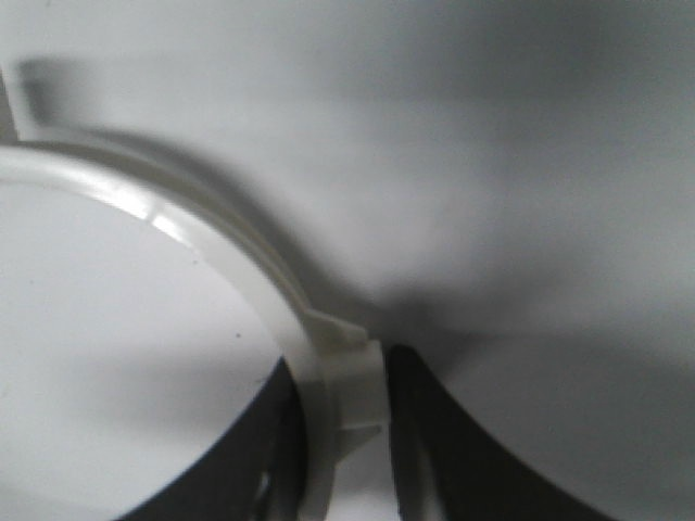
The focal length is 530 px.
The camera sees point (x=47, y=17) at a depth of 103 mm.
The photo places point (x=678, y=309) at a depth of 114 mm.
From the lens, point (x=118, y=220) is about 113 mm away.
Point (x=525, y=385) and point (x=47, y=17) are 124 mm apart.
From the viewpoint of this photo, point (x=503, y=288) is 115 mm away.
